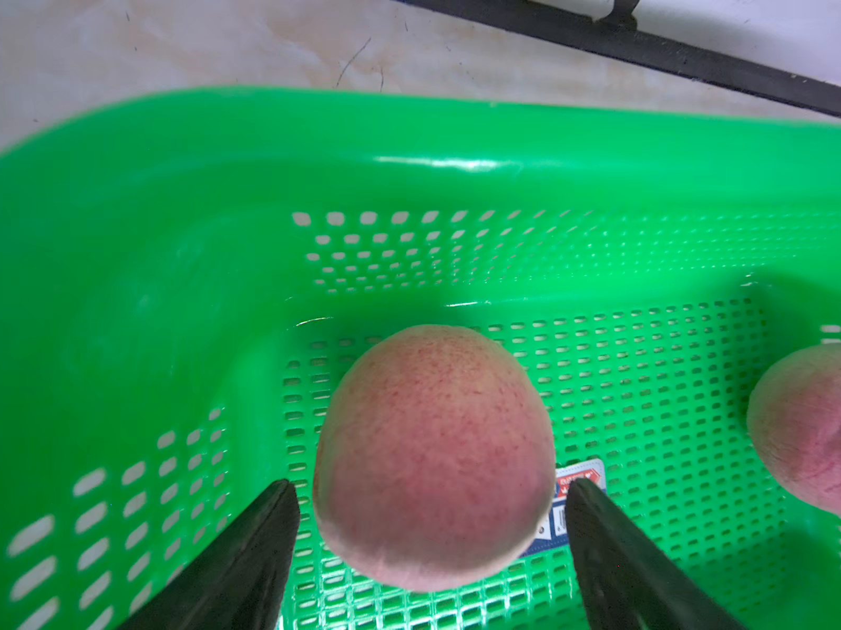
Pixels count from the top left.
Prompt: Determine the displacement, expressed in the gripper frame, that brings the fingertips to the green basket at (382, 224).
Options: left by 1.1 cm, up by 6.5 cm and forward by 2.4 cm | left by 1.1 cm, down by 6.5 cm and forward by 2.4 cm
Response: left by 1.1 cm, up by 6.5 cm and forward by 2.4 cm

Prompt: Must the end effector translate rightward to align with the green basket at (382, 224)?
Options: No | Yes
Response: No

